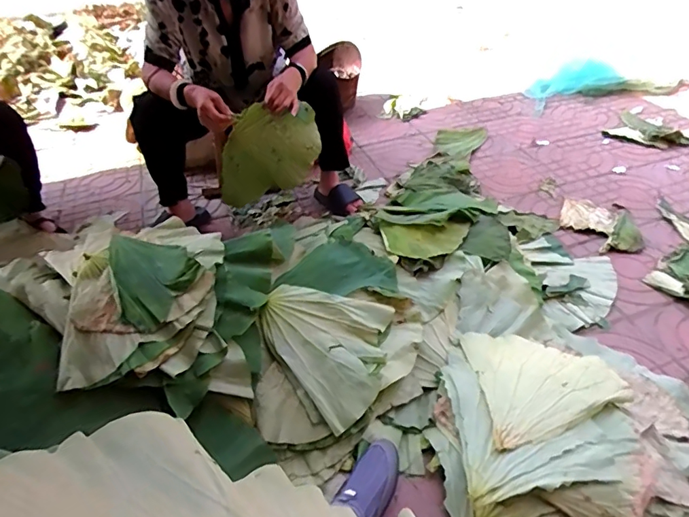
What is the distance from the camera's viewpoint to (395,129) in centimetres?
217.9

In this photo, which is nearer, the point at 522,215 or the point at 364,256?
the point at 364,256

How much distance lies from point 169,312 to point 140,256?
15.5 cm

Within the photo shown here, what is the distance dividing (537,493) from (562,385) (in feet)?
0.741

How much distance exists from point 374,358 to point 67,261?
77.4 cm

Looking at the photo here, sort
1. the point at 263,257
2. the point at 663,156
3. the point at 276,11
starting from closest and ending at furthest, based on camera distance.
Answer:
1. the point at 263,257
2. the point at 276,11
3. the point at 663,156

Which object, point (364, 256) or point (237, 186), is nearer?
point (364, 256)

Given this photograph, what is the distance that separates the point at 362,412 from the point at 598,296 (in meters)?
0.747

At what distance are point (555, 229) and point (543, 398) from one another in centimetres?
74.0

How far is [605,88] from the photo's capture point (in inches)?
90.15

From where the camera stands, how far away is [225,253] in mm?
1150

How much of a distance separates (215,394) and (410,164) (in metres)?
1.193

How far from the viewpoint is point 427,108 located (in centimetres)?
234.7

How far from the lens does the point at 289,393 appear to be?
102.2cm

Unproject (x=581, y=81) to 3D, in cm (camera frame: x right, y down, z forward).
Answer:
(114.8, -85.5, 231.3)

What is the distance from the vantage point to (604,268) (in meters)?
1.388

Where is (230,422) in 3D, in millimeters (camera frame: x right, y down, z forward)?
(-240, 344, 1002)

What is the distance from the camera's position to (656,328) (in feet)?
3.968

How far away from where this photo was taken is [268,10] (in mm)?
1480

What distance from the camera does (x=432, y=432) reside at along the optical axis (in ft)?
3.249

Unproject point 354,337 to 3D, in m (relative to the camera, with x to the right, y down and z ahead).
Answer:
(0.022, 0.176, 1.073)

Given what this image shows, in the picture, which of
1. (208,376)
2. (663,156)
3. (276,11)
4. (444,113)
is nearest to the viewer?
(208,376)

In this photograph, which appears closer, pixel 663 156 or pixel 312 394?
pixel 312 394
